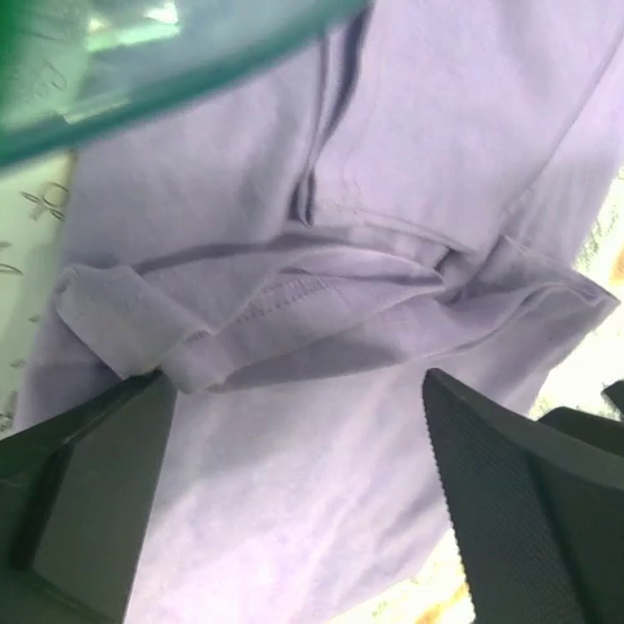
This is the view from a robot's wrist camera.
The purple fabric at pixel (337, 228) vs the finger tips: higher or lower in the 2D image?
higher
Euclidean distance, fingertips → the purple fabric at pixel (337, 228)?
0.049 m
